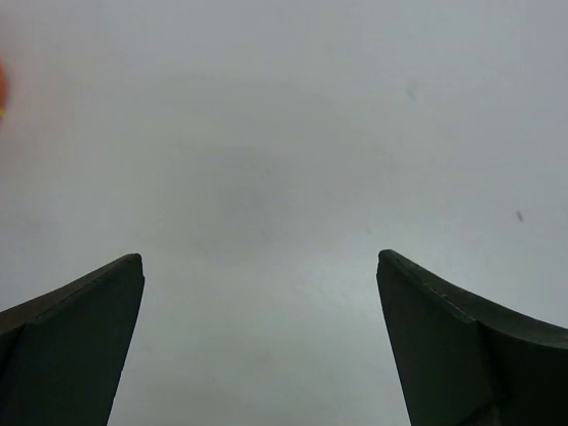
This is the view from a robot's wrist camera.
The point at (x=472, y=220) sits 34 centimeters from the camera.
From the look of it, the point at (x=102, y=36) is 41 centimeters from the camera.
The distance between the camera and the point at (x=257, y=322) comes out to 32 centimeters.
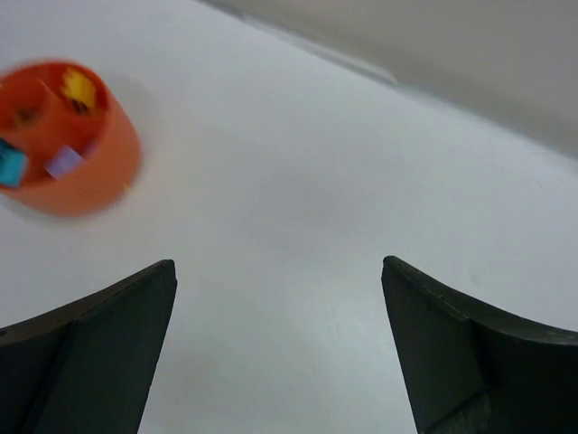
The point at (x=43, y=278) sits 38 centimeters from the camera.
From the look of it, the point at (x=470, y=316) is 8 centimeters from the camera.
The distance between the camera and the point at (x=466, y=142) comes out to 43 centimeters.
